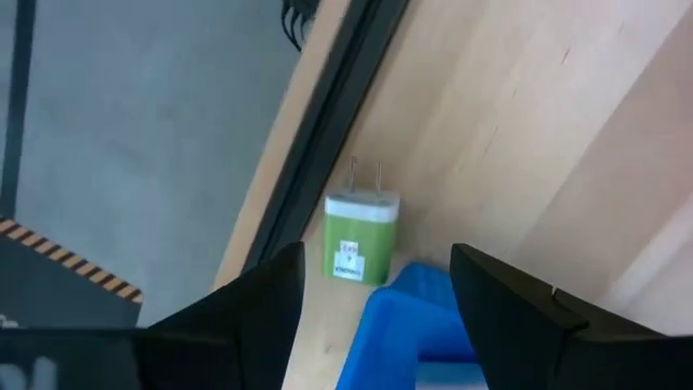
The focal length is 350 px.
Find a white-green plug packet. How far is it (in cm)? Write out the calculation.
Location: (361, 235)
Opposite edges: (323, 229), (394, 239)
Span in the image = sqrt((394 - 323)^2 + (239 - 229)^2) = 72 px
Physical span ≈ 3.2 cm
Distance from the camera = focal length * physical span / span in the image = 350 * 3.2 / 72 = 15.6 cm
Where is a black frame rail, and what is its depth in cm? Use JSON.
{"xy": [324, 129], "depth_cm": 16.9}
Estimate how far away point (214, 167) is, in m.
0.970
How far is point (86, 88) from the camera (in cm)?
102.5
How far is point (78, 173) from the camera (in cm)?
111.0
